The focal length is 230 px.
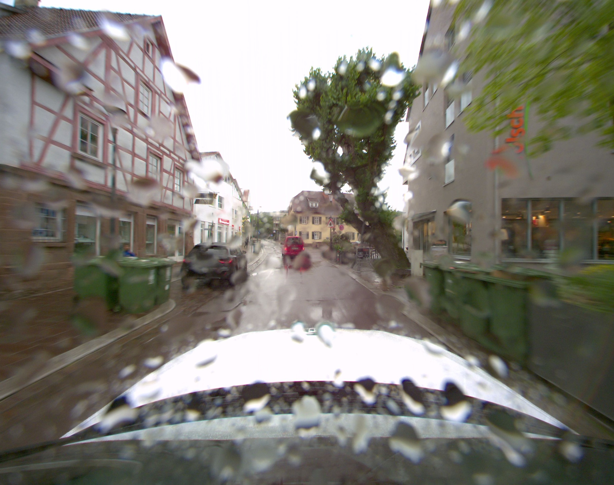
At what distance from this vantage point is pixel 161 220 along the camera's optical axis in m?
10.9

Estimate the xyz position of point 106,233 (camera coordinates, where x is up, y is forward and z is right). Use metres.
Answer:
(0.27, 7.93, -7.09)

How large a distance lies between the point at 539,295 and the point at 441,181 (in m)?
11.9

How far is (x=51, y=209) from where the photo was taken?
6407mm

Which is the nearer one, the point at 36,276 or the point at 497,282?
the point at 497,282

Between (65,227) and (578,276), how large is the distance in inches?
421

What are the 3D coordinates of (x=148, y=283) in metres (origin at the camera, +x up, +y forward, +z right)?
(-0.91, 4.96, -3.52)

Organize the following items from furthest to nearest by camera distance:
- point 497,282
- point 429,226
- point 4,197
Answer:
point 429,226 > point 4,197 > point 497,282

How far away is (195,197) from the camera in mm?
13845

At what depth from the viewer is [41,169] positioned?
19.8 ft

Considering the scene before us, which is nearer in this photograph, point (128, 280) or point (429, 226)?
point (128, 280)

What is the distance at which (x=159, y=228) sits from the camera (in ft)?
35.3

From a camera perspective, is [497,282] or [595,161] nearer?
[497,282]

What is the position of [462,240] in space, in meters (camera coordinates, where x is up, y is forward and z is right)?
(0.01, 12.97, 8.55)

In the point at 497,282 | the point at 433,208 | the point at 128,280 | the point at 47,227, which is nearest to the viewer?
the point at 497,282

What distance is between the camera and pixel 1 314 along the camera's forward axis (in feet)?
17.4

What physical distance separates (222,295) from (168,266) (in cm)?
211

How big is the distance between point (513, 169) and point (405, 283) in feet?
20.1

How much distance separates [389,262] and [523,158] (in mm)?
8916

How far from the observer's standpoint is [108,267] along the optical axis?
4.83 meters

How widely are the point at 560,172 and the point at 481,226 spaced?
3163 millimetres

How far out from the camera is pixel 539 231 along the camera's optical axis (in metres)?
11.9

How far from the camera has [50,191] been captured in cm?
621
